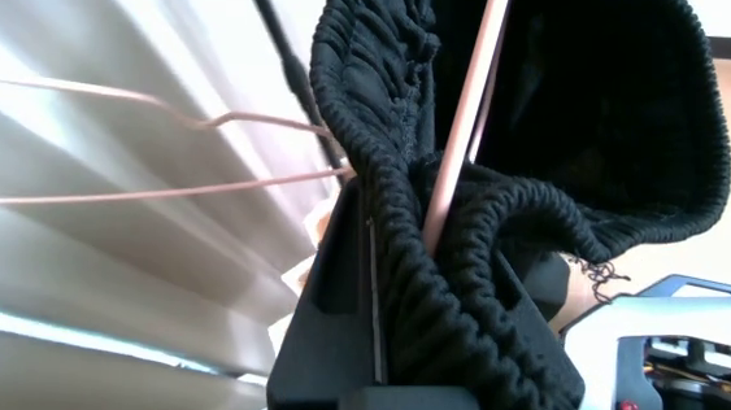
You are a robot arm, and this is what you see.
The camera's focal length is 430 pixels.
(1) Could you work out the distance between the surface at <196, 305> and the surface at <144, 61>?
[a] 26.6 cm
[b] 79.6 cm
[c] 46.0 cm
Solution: c
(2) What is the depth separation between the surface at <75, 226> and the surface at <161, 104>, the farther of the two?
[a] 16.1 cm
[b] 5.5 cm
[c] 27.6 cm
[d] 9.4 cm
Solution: d
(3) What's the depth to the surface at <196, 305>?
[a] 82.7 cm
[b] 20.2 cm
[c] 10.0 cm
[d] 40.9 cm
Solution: a
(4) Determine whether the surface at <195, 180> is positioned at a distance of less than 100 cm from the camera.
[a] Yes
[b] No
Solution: a
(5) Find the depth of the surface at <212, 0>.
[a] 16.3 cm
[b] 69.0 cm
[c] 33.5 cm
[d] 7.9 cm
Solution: b
